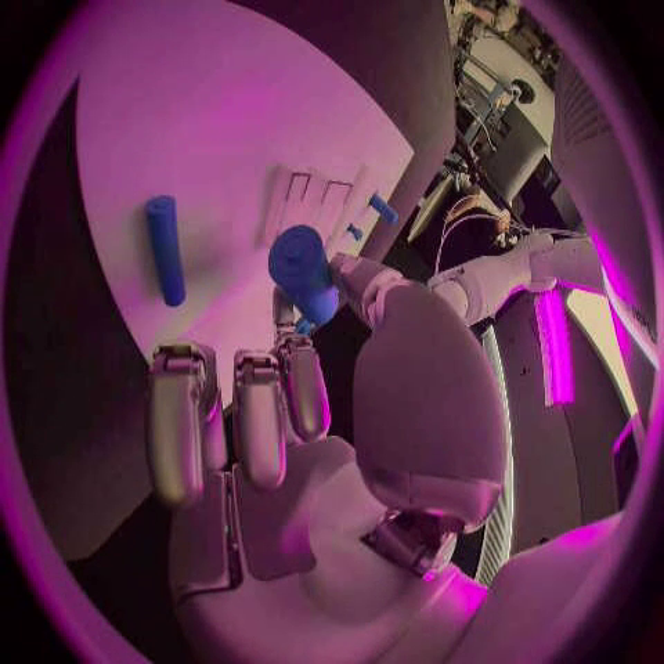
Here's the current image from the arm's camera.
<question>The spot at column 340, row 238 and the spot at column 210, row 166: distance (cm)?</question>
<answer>Roughly 19.8cm.</answer>
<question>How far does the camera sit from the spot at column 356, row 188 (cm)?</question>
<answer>I'd estimate 18.9cm.</answer>
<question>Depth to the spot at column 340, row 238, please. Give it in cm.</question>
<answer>24.7cm or so.</answer>
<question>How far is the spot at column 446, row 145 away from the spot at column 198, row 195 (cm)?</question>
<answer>Roughly 59.6cm.</answer>
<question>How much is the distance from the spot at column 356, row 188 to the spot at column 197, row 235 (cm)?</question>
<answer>Looks like 17.2cm.</answer>
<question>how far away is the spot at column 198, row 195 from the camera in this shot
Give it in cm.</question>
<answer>Approximately 7.4cm.</answer>
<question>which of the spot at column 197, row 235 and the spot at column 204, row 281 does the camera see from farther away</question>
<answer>Farther: the spot at column 204, row 281</answer>
